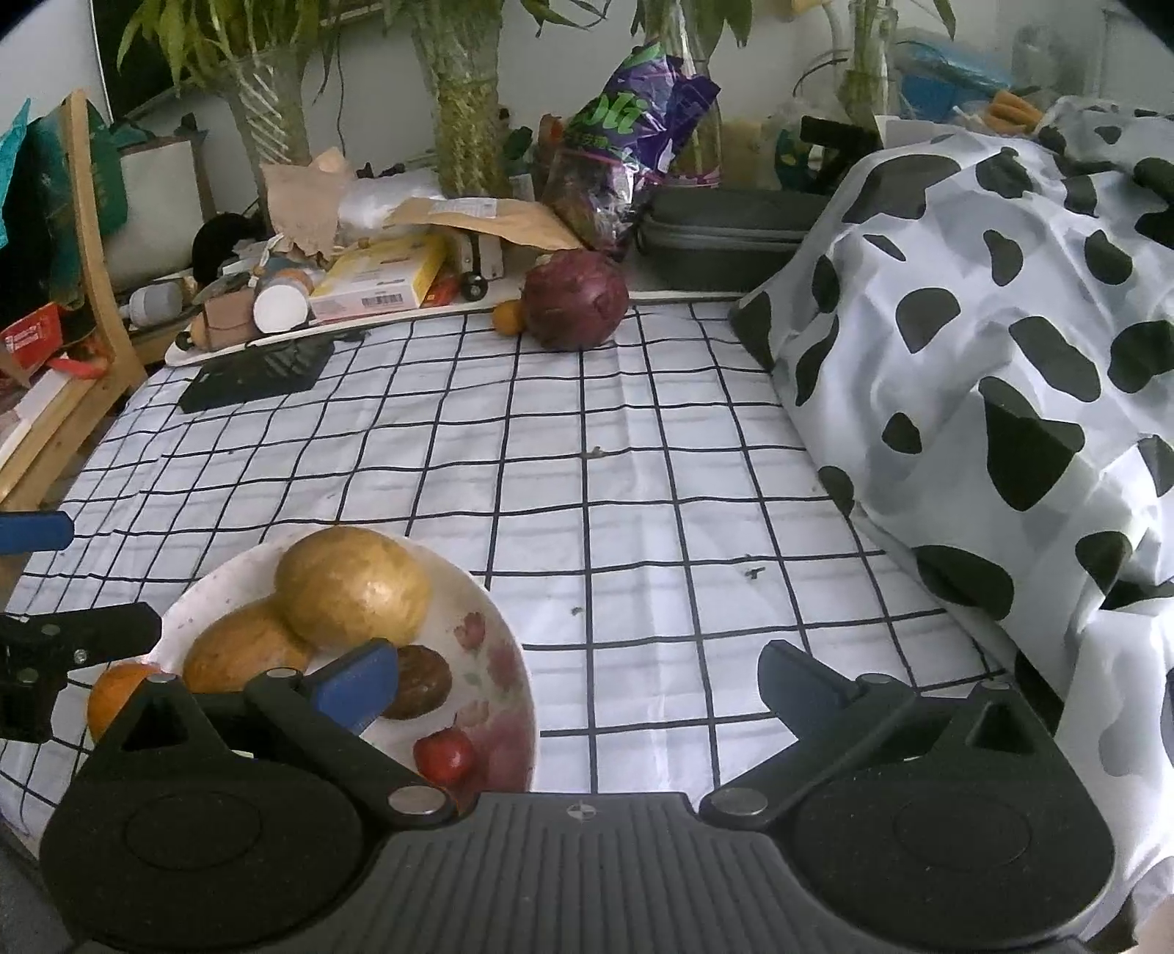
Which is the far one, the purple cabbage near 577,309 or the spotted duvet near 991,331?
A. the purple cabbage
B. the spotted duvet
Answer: A. the purple cabbage
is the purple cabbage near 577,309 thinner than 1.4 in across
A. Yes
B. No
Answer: B. No
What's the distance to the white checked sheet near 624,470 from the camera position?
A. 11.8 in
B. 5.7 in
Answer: A. 11.8 in
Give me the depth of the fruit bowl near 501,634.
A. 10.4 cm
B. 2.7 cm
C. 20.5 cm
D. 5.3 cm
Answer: C. 20.5 cm
